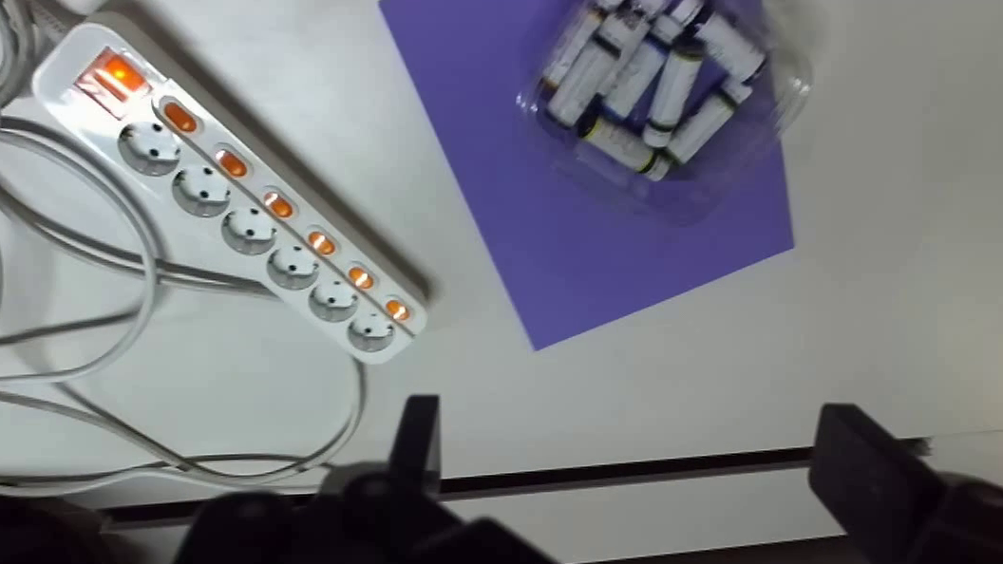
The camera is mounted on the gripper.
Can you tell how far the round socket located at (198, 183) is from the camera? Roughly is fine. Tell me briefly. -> The camera sees the round socket located at (198, 183) at a depth of 51 cm.
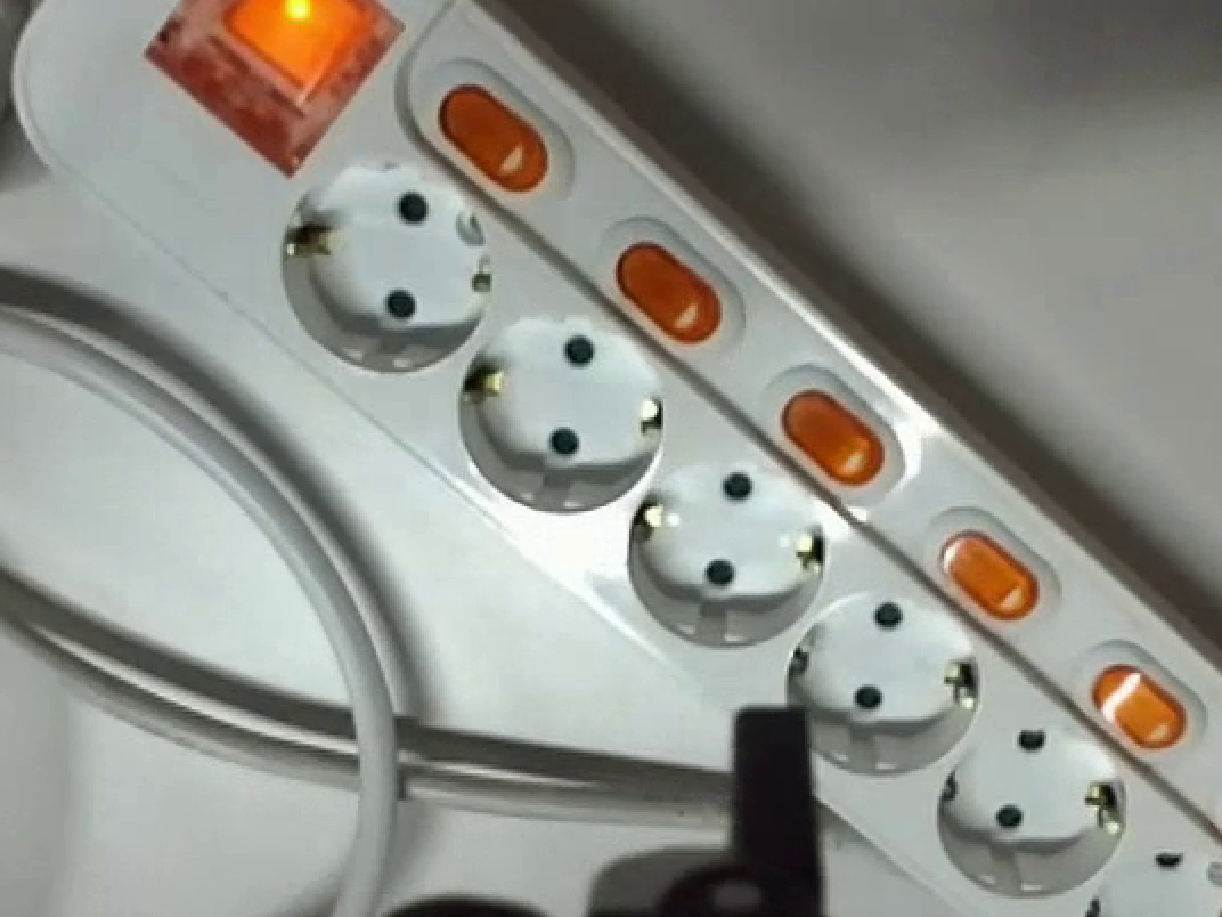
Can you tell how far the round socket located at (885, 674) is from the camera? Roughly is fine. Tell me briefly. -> The camera sees the round socket located at (885, 674) at a depth of 35 cm.
